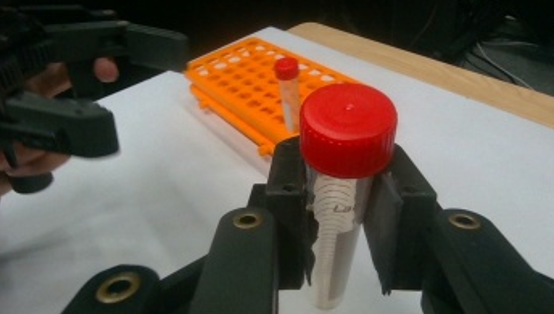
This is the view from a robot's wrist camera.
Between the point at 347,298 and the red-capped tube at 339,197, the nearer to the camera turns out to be the red-capped tube at 339,197.
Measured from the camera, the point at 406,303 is 0.245 metres away.
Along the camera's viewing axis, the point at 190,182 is 0.373 metres out.
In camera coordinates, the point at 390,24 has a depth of 1.565 metres.
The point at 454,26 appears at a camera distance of 1.513 metres.
